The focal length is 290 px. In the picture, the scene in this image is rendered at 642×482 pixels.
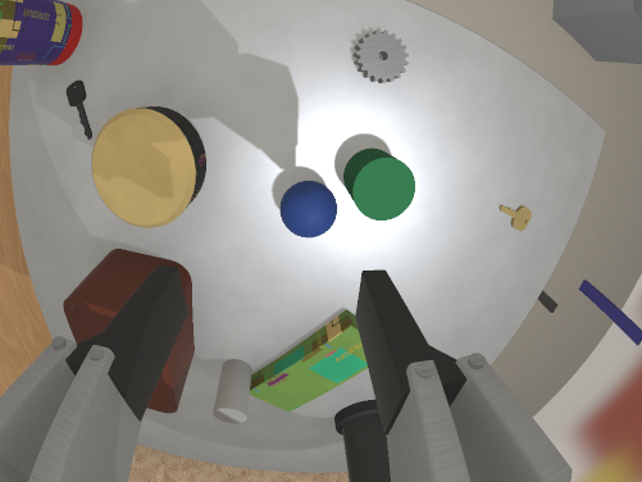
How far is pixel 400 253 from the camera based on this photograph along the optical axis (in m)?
0.248

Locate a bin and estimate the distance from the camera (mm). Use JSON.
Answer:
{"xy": [112, 296], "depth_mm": 169}

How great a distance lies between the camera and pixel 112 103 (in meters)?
0.163

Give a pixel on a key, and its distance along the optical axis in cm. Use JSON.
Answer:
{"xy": [77, 101], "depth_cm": 15.3}

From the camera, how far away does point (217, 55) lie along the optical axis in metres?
0.161

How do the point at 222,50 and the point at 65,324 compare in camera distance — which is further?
the point at 65,324

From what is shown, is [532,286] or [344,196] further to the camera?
[532,286]

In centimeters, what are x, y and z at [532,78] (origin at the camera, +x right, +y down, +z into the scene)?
(19.6, -13.9, 18.3)

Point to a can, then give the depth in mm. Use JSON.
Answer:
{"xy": [148, 166], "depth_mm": 158}

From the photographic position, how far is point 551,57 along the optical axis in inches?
37.97

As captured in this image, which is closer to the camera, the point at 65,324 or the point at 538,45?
the point at 65,324

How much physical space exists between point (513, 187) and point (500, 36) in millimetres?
1303

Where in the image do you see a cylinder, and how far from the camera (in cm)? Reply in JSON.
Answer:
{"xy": [379, 183], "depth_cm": 18.0}

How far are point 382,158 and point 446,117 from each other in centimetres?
7.8

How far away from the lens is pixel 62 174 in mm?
181

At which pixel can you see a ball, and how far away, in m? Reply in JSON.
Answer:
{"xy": [308, 209], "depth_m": 0.180}

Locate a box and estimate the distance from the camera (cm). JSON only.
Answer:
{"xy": [313, 365], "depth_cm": 27.3}

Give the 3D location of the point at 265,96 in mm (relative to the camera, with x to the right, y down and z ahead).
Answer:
(-37, -99, 179)

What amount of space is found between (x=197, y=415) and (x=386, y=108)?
1.509ft

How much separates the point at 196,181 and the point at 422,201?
174 millimetres

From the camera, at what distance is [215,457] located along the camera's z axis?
44.3 cm

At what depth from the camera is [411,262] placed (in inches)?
10.01

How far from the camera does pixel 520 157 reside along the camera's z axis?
21.7 centimetres
